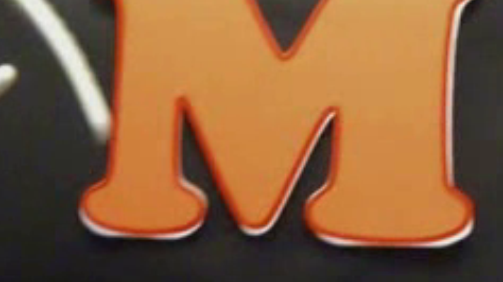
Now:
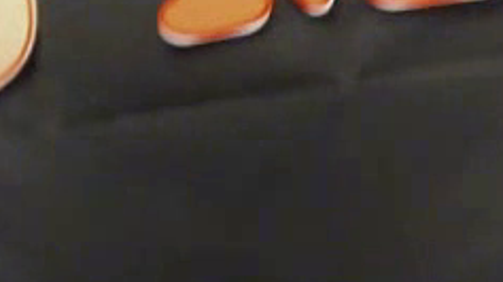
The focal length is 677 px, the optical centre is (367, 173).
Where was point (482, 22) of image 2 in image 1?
[431, 272]
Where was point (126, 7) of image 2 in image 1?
[52, 176]
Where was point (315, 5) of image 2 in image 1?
[251, 224]
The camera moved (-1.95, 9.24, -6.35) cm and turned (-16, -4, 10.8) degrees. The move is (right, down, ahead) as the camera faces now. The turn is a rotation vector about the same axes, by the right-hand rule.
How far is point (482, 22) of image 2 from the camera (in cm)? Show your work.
Match in image 1: (431, 272)
Lens distortion: too large to triangulate
Depth ~ 73.5 cm
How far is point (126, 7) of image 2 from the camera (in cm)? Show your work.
Match in image 1: (52, 176)
Lens distortion: too large to triangulate
Depth ~ 72.5 cm
